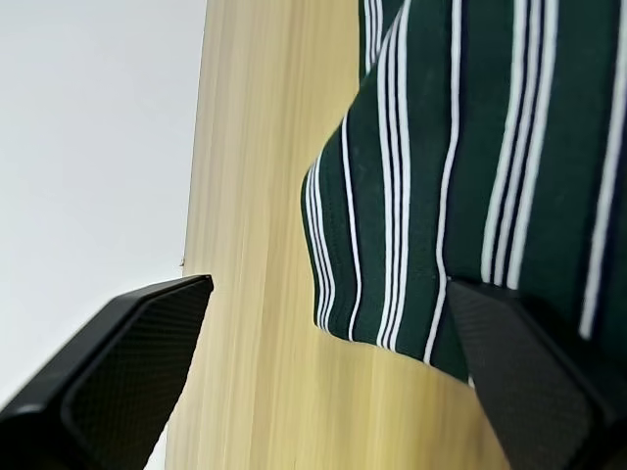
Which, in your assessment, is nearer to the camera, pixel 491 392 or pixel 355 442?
pixel 491 392

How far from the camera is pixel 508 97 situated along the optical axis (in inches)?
3.23

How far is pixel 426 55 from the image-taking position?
0.10 meters

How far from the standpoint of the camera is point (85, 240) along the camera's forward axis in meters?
0.59

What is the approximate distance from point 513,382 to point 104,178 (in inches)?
29.29

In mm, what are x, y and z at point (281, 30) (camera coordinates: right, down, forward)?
(-29, -175, 233)

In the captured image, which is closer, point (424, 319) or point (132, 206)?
point (424, 319)

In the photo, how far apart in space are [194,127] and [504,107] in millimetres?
724

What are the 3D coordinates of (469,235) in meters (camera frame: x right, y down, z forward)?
(0.046, -0.005, 0.090)

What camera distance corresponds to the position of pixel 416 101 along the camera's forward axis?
108 mm

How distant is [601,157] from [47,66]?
81.0cm

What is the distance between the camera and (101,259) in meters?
0.61

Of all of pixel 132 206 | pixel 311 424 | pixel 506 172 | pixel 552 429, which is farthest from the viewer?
pixel 132 206

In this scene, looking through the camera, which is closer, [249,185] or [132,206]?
[249,185]

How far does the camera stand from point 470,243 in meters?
0.09

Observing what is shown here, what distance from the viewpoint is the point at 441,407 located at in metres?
0.10

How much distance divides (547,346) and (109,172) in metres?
0.75

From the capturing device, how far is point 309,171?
178 mm

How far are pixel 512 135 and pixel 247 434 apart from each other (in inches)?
10.66

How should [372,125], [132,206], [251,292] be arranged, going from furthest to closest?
[132,206] > [251,292] > [372,125]

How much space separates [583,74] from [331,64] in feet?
0.42

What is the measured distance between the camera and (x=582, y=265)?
67 millimetres

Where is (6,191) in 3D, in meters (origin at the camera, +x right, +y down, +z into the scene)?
(-0.556, -0.111, 0.520)
